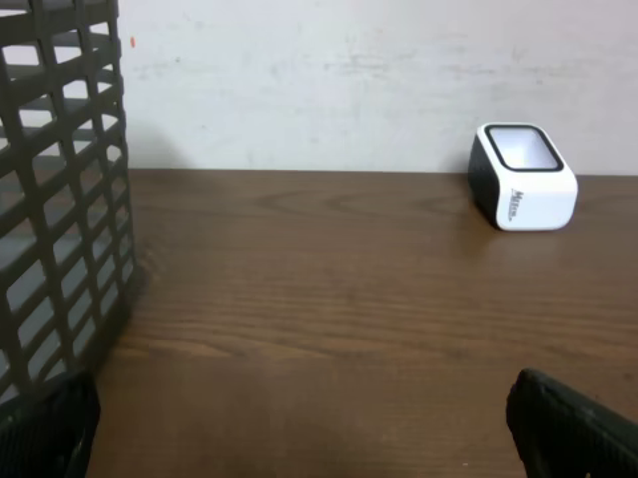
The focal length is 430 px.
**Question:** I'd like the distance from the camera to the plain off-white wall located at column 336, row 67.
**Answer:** Around 55.1 cm

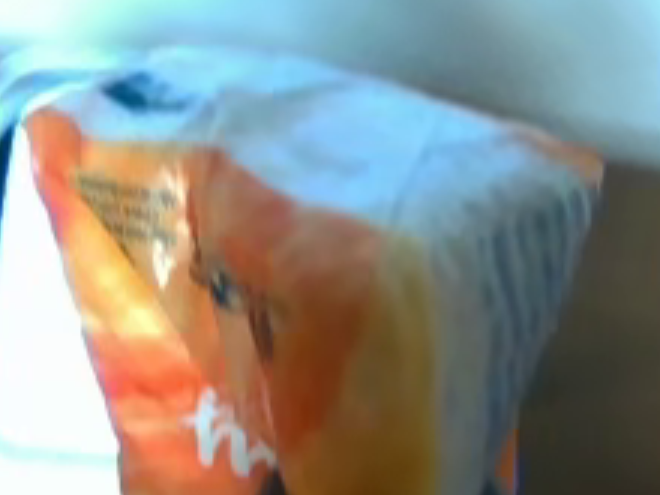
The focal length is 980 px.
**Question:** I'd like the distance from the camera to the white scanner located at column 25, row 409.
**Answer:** Around 22.8 cm

